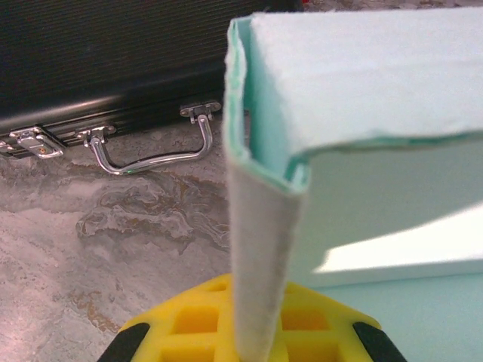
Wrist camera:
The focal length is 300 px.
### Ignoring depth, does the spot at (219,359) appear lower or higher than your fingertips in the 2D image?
lower

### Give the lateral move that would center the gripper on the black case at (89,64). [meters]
left by 0.131 m

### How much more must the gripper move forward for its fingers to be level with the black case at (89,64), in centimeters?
18.8 cm

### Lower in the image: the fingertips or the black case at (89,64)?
the fingertips

